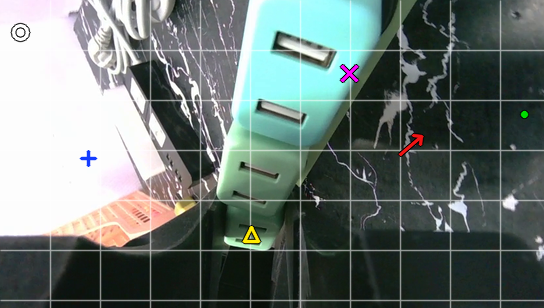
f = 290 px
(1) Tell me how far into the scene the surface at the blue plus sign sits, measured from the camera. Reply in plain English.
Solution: I'd say 64.5 cm.
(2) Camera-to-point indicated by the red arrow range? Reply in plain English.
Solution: 14.0 cm.
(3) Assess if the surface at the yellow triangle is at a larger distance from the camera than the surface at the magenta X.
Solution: Yes.
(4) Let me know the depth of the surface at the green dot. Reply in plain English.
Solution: 10.8 cm, roughly.
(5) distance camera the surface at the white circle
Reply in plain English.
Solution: Roughly 55.1 cm.
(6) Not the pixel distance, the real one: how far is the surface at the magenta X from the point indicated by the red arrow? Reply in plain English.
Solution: About 8.9 cm.
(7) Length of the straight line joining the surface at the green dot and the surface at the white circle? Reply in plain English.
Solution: That's roughly 77.1 cm.
